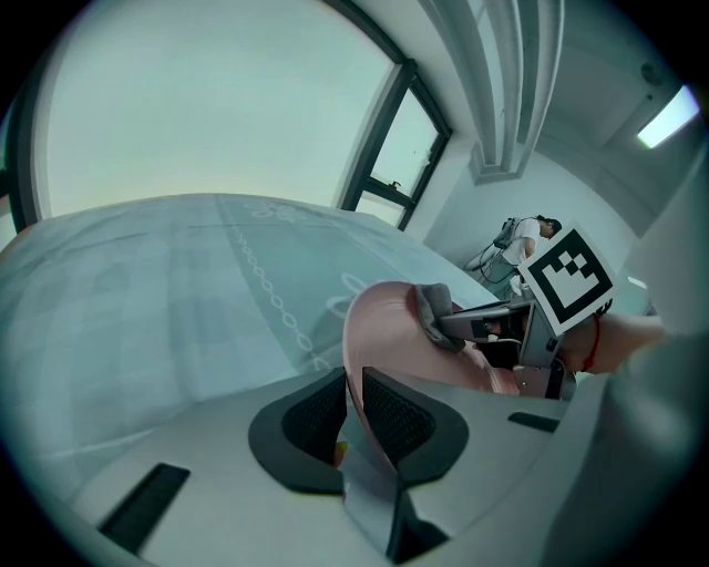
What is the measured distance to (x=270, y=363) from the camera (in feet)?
0.38

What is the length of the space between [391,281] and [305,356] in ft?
0.43

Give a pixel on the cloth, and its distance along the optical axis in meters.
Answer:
(434, 311), 0.212 meters

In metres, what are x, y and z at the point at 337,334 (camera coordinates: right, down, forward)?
(-0.017, 0.051, 0.164)

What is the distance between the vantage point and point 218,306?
5.23 inches

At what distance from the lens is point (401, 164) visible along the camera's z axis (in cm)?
124.2

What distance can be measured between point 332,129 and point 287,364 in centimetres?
113.3

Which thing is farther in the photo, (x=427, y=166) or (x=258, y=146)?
(x=427, y=166)

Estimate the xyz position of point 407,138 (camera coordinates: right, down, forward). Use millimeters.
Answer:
(426, -1179, 1071)

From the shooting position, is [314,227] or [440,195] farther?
[440,195]

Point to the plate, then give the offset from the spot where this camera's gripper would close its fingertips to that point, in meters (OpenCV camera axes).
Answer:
[388,333], offset (0.028, -0.001, 0.060)

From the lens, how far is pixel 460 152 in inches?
48.70

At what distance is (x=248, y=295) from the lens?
15.9cm

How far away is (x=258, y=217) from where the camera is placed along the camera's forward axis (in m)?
0.33

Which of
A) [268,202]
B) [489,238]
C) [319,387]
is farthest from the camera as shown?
[489,238]

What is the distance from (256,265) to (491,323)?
286mm

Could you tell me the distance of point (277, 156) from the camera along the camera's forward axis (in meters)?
0.68

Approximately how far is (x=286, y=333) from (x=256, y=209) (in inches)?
14.52

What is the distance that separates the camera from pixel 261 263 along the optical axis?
0.21 meters
